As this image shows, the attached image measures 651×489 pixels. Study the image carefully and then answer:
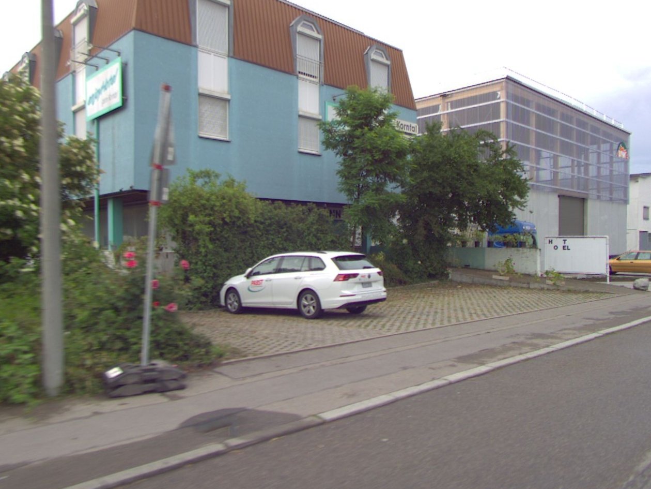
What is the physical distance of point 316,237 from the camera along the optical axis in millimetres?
17118

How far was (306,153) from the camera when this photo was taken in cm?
2099

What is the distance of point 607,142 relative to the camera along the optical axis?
47.4 metres

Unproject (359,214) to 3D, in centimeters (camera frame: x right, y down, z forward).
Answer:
(113, -97, 1760)

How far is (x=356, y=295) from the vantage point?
35.0 feet

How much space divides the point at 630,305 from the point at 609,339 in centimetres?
577

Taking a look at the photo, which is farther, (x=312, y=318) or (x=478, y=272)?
(x=478, y=272)

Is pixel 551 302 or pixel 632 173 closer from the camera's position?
pixel 551 302

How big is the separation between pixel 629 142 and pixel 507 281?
39240 mm

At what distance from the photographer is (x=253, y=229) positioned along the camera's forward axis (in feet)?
48.9

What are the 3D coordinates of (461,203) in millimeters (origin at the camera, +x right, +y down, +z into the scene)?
(5737, -1689, 22558)

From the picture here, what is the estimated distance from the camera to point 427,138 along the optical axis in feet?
66.6

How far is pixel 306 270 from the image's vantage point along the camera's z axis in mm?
11313

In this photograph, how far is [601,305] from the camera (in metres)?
13.9

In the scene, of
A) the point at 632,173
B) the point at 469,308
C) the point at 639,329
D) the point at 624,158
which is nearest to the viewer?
the point at 639,329

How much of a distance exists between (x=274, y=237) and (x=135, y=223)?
8.83 metres

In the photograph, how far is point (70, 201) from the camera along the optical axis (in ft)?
32.5

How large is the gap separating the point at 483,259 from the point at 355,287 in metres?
14.7

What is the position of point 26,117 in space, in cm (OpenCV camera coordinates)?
(-554, -227, 902)

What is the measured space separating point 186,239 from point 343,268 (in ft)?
18.2

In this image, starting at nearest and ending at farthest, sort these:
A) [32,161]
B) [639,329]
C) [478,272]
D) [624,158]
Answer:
[32,161]
[639,329]
[478,272]
[624,158]

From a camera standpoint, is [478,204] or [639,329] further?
[478,204]

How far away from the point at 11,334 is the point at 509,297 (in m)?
13.6
